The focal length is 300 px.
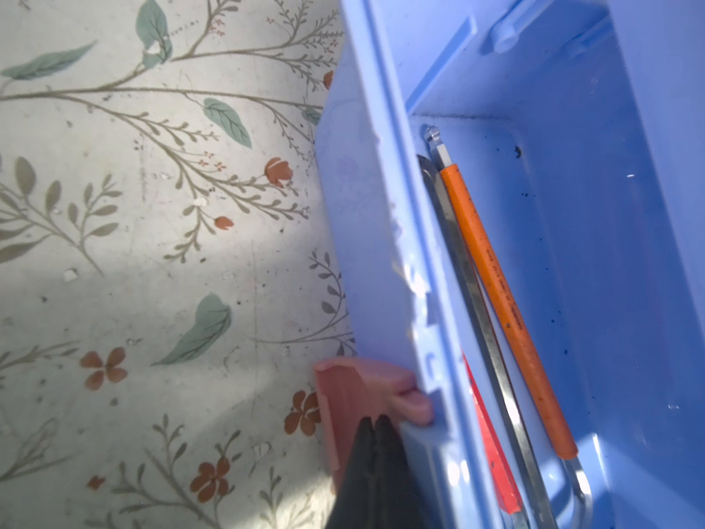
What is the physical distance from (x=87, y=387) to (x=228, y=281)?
5.1cm

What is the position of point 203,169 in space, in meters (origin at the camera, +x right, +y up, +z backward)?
(-0.058, 0.035, -0.123)

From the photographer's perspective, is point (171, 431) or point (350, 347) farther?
point (350, 347)

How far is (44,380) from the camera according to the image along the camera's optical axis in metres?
0.10

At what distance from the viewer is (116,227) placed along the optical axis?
111 millimetres

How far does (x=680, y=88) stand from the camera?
0.222 ft

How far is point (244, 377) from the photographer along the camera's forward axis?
0.12 m

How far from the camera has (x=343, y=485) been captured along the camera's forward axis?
0.07 meters

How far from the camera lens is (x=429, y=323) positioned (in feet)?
0.21

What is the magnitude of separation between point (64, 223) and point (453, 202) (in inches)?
6.13

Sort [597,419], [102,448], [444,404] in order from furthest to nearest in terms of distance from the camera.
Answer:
[597,419]
[102,448]
[444,404]

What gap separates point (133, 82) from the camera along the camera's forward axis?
119 mm

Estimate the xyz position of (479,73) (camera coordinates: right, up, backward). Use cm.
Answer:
(5.9, 8.2, -13.3)

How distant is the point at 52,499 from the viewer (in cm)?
9.5

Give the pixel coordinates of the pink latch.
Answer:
(361, 389)

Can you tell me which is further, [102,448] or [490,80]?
[490,80]

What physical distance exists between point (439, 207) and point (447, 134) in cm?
4.2

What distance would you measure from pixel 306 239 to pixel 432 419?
0.09 meters
